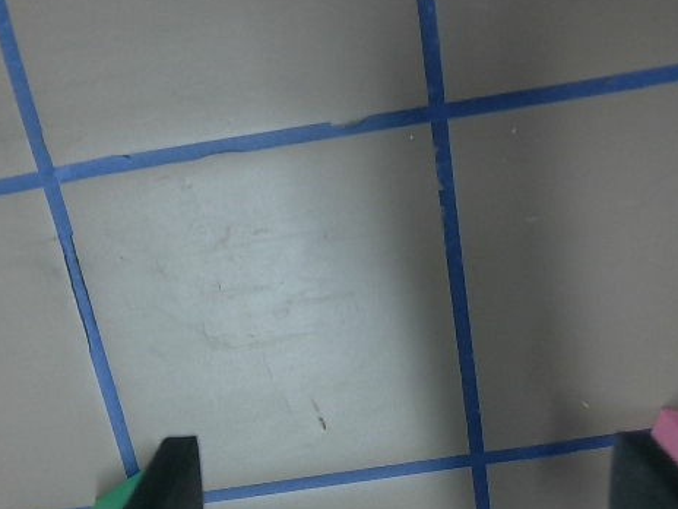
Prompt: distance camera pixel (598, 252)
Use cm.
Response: Maybe 42.9 cm.

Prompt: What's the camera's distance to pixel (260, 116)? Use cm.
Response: Around 41.3 cm.

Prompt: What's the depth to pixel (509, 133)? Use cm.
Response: It's about 41.1 cm away.

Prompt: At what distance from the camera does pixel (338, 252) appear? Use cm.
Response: Roughly 43.4 cm.

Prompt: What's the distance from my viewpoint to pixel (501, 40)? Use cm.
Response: Pixel (501, 40) sits about 39.8 cm away.

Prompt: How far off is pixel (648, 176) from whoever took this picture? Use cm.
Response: Looks like 41.5 cm.

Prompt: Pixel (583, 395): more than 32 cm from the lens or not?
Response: yes

